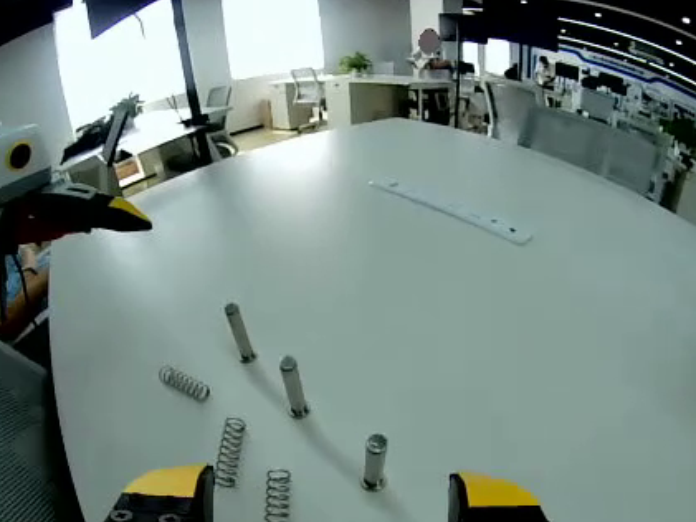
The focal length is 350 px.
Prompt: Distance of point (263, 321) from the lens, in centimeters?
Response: That's 33.5 centimeters.

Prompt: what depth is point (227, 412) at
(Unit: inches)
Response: I'd say 9.7 inches.

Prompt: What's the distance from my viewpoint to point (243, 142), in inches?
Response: About 161.3 inches from the camera.

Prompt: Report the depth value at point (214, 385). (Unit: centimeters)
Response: 26.8 centimeters from the camera.

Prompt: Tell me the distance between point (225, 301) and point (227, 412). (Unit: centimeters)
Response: It comes to 14.4 centimeters.

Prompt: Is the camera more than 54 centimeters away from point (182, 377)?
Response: Nope

